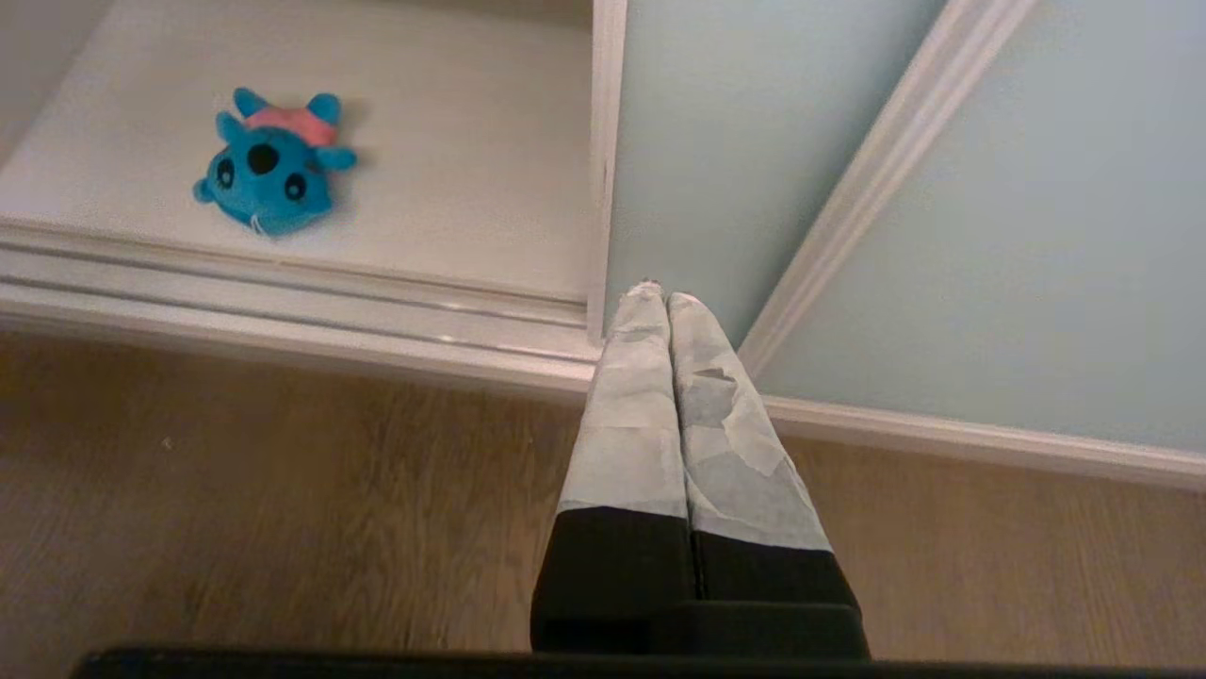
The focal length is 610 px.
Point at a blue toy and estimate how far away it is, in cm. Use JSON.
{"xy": [266, 177], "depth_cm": 62.5}
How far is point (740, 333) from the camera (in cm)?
57.8
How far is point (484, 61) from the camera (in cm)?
79.5
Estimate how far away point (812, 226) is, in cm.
39.3
